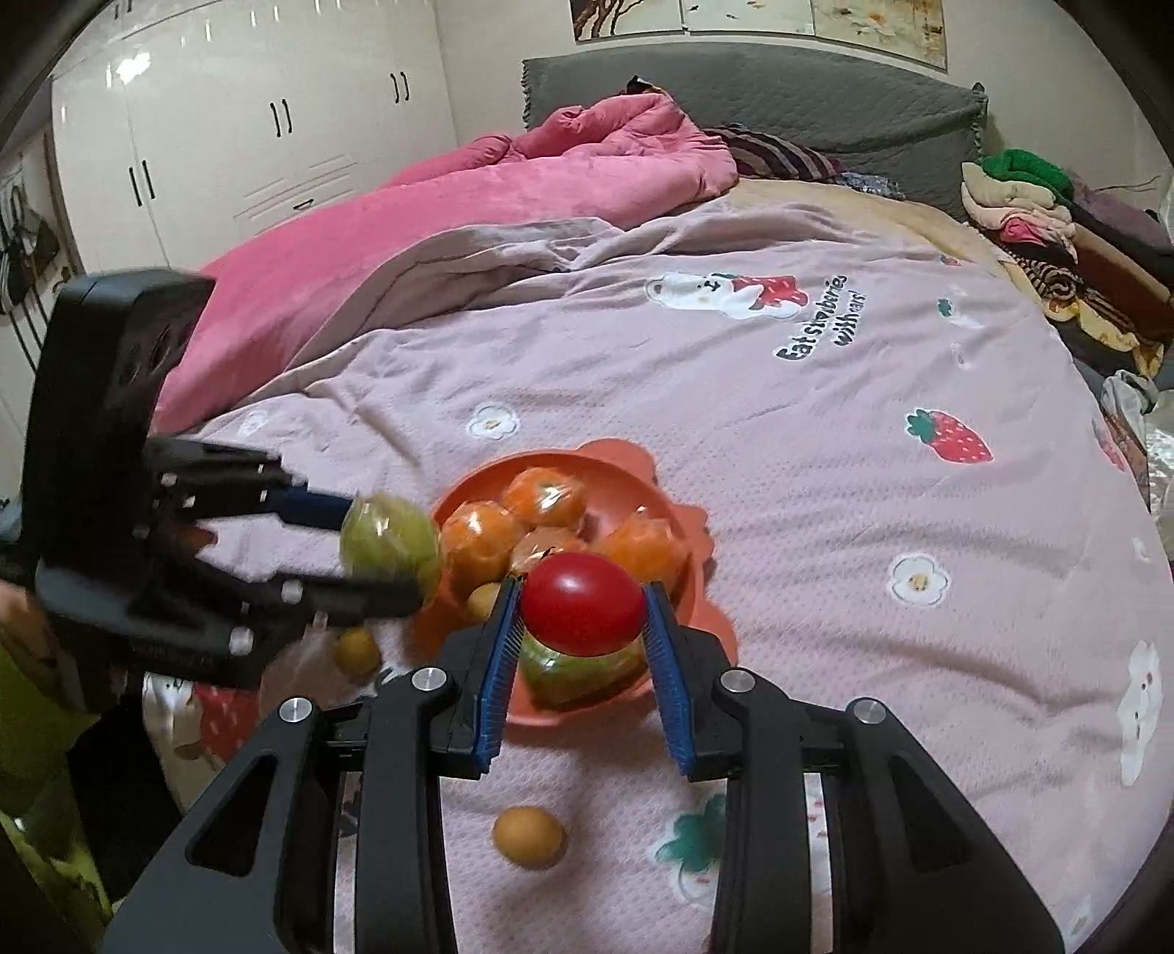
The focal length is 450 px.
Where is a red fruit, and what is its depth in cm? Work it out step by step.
Pixel: (580, 601)
Endpoints: (520, 604), (645, 604)
Span in pixels = 645 − 520 = 125 px
Real span ≈ 3.2 cm
Depth = focal length × real span / span in pixels = 450 × 3.2 / 125 = 11.5 cm
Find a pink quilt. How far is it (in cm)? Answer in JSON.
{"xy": [625, 160], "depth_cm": 64.3}
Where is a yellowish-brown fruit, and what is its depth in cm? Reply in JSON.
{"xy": [527, 833], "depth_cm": 12.5}
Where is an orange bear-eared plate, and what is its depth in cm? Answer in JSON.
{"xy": [617, 472], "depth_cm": 24.4}
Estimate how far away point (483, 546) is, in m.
0.199
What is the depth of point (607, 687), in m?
0.165
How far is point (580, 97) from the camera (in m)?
1.522
